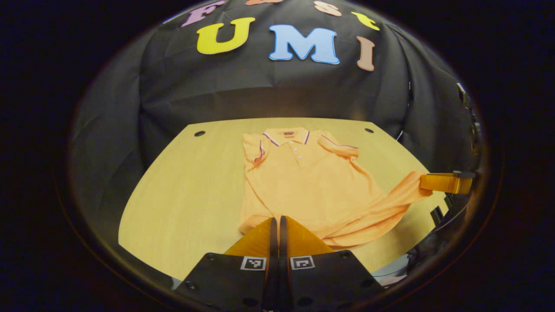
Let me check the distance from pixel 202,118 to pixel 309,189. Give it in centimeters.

75.1 centimeters.

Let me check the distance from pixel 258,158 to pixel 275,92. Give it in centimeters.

46.7 centimeters.

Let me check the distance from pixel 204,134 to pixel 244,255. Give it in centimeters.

62.9 centimeters.

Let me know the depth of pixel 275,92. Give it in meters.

0.640 meters.

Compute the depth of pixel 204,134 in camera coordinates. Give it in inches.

22.6 inches.

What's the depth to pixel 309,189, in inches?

12.6 inches.

